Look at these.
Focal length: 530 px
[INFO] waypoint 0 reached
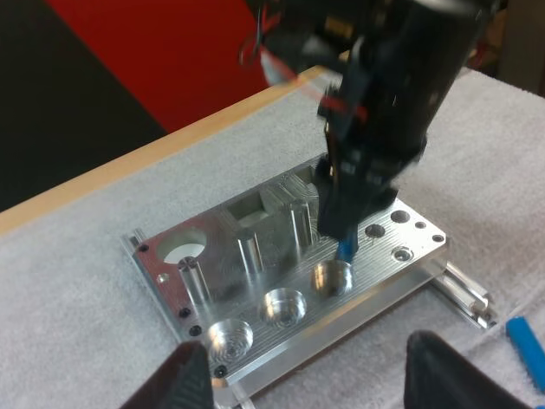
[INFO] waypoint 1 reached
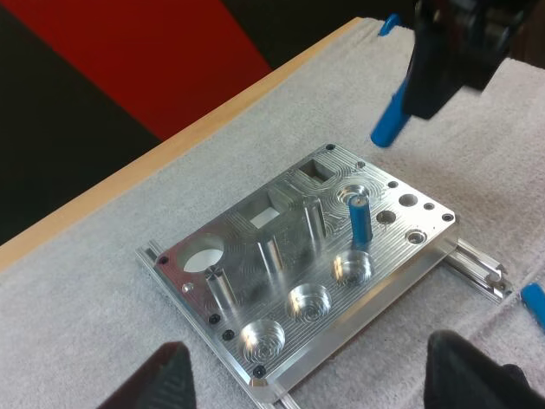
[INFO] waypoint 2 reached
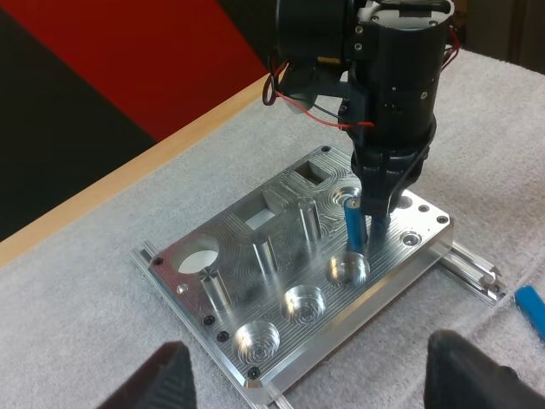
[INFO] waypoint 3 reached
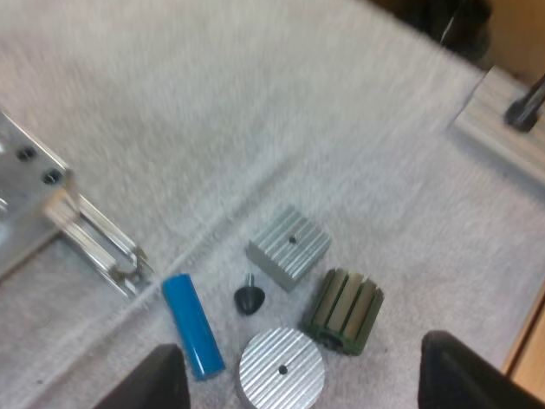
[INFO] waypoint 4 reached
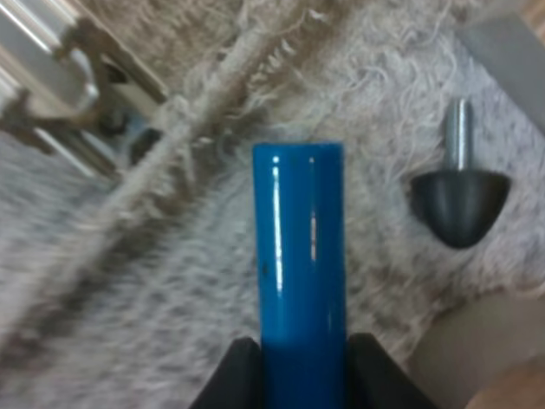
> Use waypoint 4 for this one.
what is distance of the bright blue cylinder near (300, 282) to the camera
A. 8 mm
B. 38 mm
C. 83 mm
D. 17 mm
C. 83 mm
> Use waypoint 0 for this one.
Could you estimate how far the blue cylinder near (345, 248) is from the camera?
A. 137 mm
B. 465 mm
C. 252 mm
B. 465 mm
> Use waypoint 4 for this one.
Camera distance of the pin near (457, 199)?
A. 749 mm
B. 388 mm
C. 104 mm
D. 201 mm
C. 104 mm
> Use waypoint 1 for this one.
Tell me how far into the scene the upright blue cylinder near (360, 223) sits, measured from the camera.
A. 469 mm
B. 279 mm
A. 469 mm
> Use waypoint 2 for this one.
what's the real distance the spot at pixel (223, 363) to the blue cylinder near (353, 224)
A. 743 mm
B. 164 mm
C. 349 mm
B. 164 mm
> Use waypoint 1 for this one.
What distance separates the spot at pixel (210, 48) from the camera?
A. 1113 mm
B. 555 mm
A. 1113 mm
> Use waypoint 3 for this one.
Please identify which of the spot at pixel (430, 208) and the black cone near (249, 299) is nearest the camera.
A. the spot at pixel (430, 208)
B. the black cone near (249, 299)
B. the black cone near (249, 299)
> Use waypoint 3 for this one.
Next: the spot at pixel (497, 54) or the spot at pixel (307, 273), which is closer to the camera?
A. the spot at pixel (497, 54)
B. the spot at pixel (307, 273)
B. the spot at pixel (307, 273)
